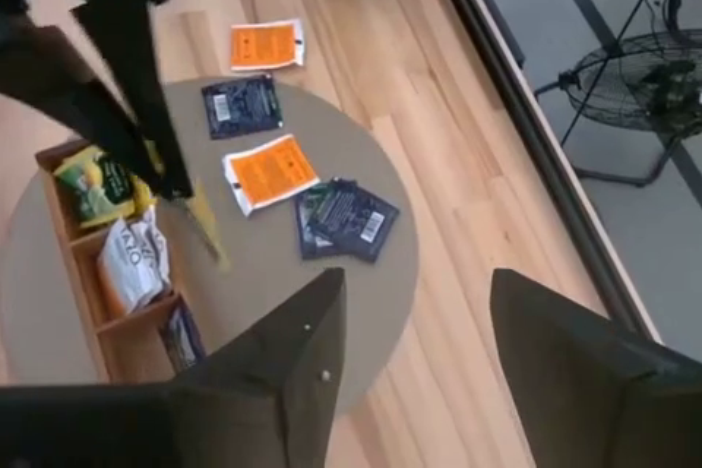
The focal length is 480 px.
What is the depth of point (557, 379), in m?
0.076
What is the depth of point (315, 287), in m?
0.092
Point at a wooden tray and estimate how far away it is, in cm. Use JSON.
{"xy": [125, 342], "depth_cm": 39.0}
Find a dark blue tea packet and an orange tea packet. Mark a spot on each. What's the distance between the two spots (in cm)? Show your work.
Dark blue tea packet: at (242, 101), depth ≈ 50.0 cm
Orange tea packet: at (268, 44), depth ≈ 53.3 cm
Difference across the image ≈ 7.5 cm
Depth difference = 53.3 − 50.0 = 3.3 cm
Distance = √(difference across the image² + depth difference²) = √(7.5² + 3.3²) = 8.2 cm
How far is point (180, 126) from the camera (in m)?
0.488
